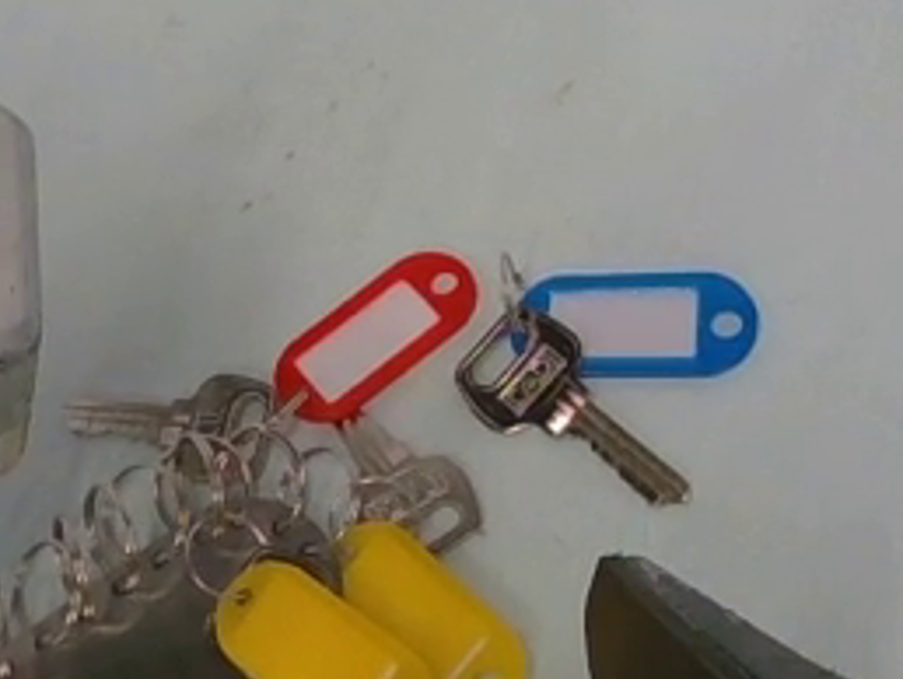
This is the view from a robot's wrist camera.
how long the blue oblong plastic tag at x=649, y=323 is? [inches] -> 1.4 inches.
